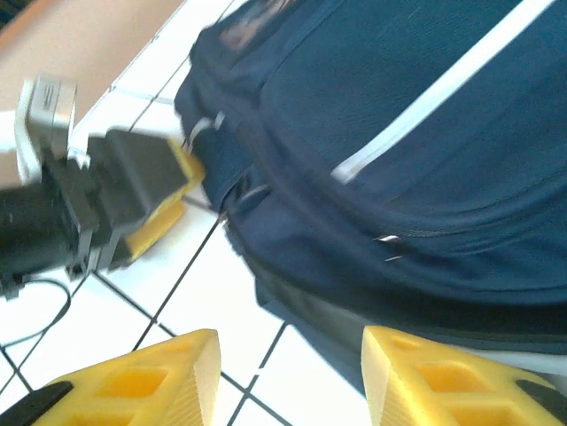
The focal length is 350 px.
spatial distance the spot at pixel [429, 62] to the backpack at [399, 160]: 0.043 m
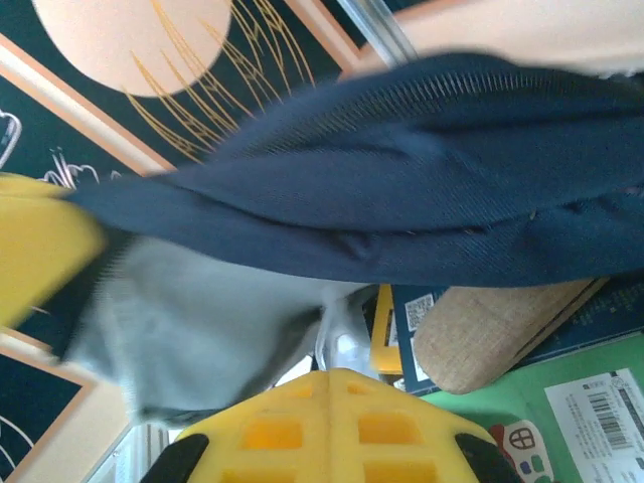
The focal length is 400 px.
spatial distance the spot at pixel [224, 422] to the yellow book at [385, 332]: 0.266 m
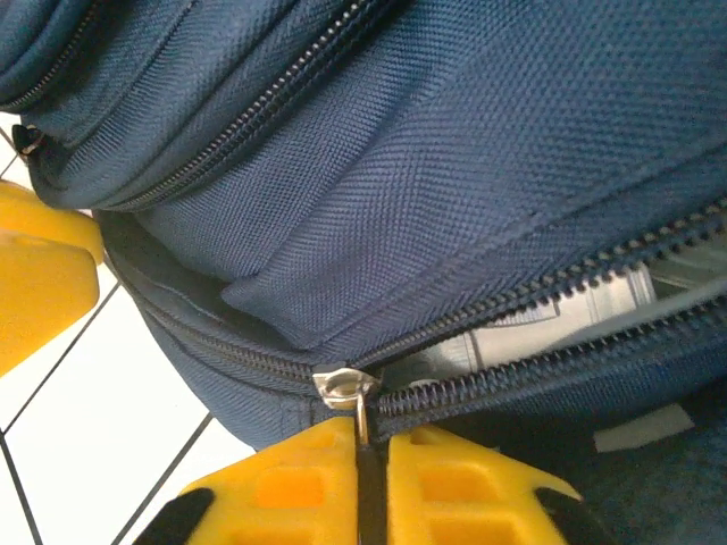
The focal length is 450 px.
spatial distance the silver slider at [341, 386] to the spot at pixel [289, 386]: 0.015 m
